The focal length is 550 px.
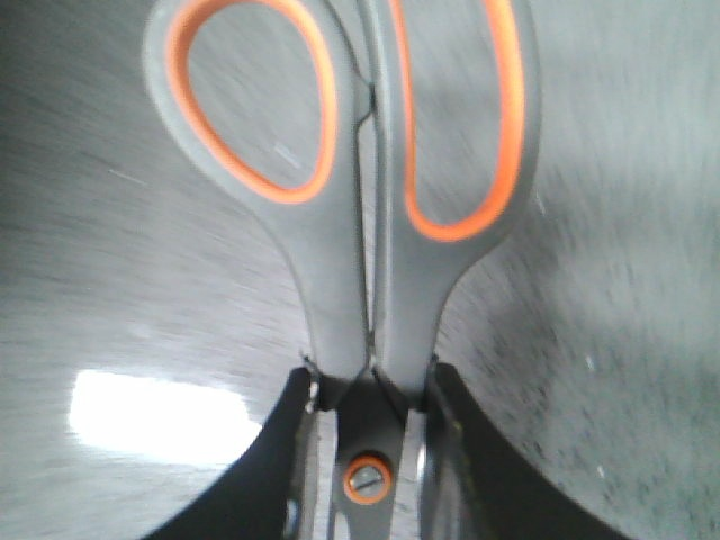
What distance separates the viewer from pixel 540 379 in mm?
222

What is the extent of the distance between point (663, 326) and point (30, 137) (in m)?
0.27

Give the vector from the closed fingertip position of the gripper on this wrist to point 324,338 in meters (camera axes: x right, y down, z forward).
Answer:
(-0.009, -0.015, -0.003)

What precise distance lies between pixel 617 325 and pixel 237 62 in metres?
0.19

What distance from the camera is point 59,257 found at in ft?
0.75

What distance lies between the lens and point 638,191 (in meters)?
0.23

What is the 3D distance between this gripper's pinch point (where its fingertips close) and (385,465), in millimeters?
15

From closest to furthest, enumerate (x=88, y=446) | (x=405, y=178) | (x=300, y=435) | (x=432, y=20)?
(x=300, y=435)
(x=405, y=178)
(x=88, y=446)
(x=432, y=20)

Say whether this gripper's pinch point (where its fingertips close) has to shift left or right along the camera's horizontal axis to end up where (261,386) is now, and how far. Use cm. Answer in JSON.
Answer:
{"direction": "left", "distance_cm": 4.2}

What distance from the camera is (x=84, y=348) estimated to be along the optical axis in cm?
22.4

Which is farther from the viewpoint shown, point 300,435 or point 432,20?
point 432,20

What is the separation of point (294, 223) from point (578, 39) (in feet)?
0.63

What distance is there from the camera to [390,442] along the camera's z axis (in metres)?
0.12

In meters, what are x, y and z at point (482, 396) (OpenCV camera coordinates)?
(0.047, 0.055, 0.221)

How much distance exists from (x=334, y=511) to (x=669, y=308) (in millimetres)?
167

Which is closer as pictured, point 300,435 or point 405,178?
point 300,435

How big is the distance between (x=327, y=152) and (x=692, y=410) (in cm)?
19.4

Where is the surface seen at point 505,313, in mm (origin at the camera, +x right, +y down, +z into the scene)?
(58, 22, 225)

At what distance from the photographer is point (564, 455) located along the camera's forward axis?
21.8 centimetres

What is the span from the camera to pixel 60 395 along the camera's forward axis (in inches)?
8.71

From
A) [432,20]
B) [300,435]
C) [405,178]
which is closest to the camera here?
[300,435]

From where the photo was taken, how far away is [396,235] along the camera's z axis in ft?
0.37

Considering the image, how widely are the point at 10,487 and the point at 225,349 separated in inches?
3.85

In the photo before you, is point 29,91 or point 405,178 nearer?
point 405,178

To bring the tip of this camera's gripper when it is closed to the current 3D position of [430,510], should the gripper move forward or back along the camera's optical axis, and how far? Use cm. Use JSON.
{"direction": "back", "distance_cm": 5.1}

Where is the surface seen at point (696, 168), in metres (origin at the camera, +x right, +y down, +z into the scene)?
(0.141, -0.038, 0.235)

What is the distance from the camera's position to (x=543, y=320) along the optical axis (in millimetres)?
225
